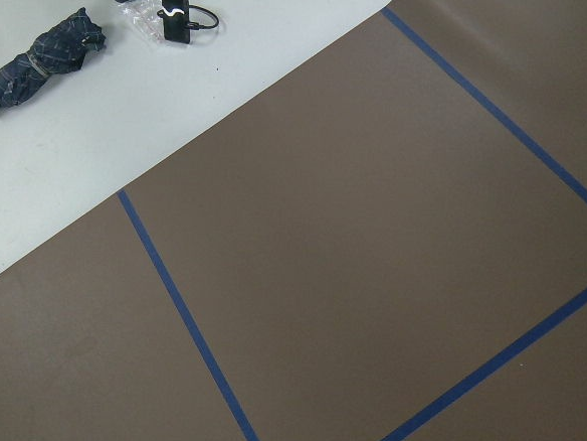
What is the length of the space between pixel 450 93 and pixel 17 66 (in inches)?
27.14

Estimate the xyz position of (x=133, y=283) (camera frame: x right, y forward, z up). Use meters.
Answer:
(-0.181, 0.533, -0.071)

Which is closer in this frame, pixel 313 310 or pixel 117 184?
pixel 313 310

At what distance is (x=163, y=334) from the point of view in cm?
50.4

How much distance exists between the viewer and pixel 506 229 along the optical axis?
464 mm

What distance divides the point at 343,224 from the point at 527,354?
0.214m

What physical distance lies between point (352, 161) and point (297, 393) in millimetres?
252

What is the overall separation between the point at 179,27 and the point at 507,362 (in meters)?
0.678

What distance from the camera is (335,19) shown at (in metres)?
0.731

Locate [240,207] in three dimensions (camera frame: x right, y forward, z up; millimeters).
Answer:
(-60, 536, 14)

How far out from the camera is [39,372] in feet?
1.709

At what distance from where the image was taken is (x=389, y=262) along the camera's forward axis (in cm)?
47.8

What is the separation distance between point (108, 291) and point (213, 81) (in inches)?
14.71

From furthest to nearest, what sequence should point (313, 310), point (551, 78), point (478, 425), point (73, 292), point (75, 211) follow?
point (75, 211) > point (73, 292) > point (551, 78) > point (313, 310) > point (478, 425)

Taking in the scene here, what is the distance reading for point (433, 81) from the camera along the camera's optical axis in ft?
1.768

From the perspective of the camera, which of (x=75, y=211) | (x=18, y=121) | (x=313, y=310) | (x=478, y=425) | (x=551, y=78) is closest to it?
(x=478, y=425)

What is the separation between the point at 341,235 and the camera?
0.499 metres

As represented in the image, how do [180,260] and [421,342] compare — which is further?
[180,260]

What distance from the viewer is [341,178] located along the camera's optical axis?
0.521 meters

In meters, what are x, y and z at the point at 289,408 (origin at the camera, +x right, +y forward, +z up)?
(-0.003, 0.451, -0.181)

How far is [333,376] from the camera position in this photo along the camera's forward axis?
1.483ft

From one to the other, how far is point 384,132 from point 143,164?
1.253 feet
